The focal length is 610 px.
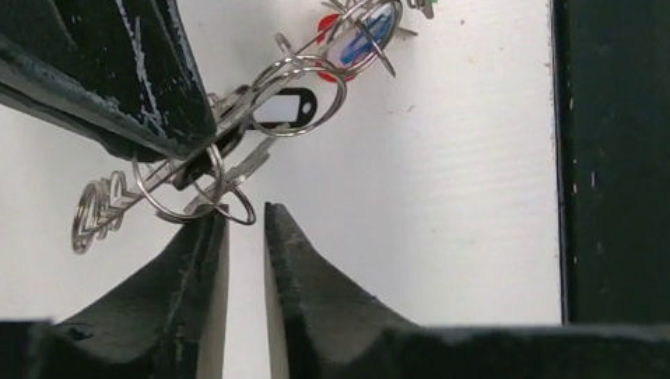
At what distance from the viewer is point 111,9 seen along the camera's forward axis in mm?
106

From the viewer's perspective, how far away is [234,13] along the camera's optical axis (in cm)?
30.4

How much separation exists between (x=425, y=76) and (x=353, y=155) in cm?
5.5

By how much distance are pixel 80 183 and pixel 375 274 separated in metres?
0.176

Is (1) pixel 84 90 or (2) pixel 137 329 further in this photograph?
(1) pixel 84 90

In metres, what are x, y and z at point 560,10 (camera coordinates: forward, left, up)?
(0.302, -0.107, 0.086)

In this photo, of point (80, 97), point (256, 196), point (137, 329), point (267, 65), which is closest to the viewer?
point (137, 329)

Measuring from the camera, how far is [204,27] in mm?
307

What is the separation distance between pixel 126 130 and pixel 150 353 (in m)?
0.061

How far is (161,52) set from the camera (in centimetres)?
11.6

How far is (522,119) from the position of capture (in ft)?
1.046

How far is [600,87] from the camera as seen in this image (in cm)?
31.3

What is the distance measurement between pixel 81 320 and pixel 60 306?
1.051ft

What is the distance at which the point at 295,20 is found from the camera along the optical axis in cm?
30.5

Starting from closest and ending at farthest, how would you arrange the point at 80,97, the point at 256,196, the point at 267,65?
1. the point at 80,97
2. the point at 267,65
3. the point at 256,196

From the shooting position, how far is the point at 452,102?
31.7cm

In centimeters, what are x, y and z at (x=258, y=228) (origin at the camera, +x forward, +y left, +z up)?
(34.3, 4.4, -2.2)

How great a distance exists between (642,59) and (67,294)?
339mm

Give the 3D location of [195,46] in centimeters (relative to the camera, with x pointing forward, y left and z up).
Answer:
(31.0, 7.4, 7.5)

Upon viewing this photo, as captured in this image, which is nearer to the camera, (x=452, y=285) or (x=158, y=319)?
(x=158, y=319)

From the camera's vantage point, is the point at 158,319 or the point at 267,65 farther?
the point at 267,65

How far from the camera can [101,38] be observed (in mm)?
105

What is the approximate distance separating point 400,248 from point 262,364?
111 millimetres
